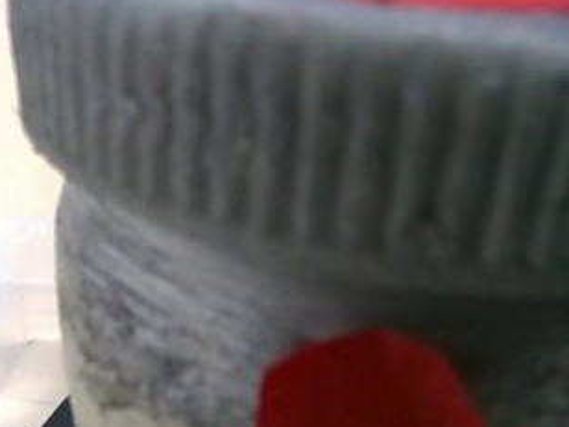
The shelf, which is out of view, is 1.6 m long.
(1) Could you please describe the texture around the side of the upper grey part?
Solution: It has a row of raised vertical ridges.
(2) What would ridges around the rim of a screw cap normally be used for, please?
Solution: Gripping it while twisting
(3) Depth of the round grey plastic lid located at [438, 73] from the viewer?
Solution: Estimated at 1.8 inches.
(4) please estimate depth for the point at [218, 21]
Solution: About 1.9 inches from the camera.
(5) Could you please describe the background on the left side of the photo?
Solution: It is a bright, pale and blurry area with little clear detail.
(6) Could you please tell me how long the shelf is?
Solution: The shelf is 1.6 m long.
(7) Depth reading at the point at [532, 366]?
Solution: Maybe 2.0 inches.
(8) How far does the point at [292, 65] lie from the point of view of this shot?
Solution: I'd say 1.8 inches.
